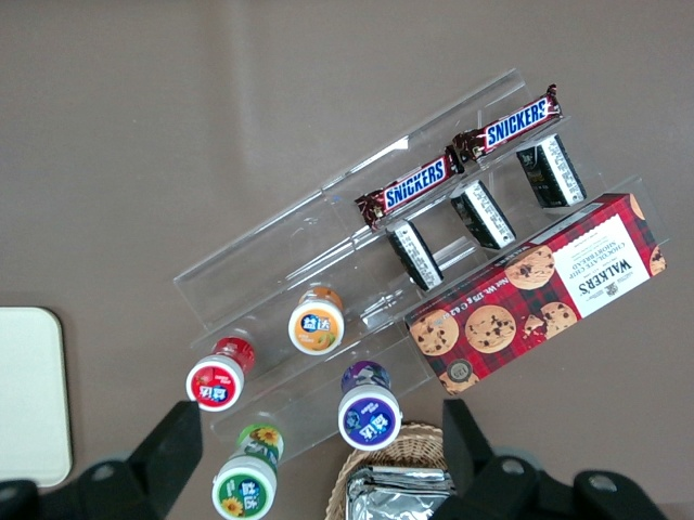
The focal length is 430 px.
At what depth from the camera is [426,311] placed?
427 millimetres

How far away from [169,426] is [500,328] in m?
0.344

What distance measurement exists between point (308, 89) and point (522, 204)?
1.026 ft

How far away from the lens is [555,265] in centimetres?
39.7

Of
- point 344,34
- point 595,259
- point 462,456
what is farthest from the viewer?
point 344,34

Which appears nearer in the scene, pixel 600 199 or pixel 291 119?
pixel 600 199

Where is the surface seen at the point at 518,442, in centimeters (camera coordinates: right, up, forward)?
(23.8, -26.8, 62.4)

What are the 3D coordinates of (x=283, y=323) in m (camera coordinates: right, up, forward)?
(-0.094, -0.089, 0.575)

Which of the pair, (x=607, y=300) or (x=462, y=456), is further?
(x=607, y=300)

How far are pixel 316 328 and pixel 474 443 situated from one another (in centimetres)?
31.0

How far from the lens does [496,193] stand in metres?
0.560

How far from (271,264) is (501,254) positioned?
0.293 metres

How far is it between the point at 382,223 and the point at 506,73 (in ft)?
0.887

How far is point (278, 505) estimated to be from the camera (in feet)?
2.025

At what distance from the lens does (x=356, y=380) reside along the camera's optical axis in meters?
0.412

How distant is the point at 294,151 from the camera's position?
55.9 centimetres

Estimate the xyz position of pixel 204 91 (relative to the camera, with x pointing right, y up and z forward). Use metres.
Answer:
(-0.190, 0.210, 0.549)

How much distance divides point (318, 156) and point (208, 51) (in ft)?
0.613

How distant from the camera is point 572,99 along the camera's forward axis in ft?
1.813

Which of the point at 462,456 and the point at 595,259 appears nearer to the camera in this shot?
the point at 462,456

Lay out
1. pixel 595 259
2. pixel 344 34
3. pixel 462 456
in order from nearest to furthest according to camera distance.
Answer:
pixel 462 456 < pixel 595 259 < pixel 344 34

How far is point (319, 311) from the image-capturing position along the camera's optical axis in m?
0.410

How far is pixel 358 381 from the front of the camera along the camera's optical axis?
40.7cm
